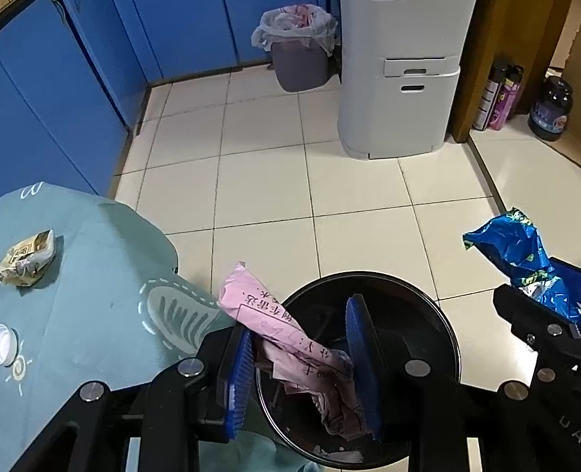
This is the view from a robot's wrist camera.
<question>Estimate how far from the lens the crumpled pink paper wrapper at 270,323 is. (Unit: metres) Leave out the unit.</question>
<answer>0.102</answer>
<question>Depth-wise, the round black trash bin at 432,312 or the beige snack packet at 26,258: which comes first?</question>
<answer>beige snack packet</answer>
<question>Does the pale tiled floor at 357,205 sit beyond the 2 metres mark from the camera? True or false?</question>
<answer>false</answer>
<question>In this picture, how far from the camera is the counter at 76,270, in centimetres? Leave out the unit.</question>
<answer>24.6</answer>
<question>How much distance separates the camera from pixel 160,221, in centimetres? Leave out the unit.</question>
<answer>100.9</answer>
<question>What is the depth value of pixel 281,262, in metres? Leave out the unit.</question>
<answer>0.893</answer>
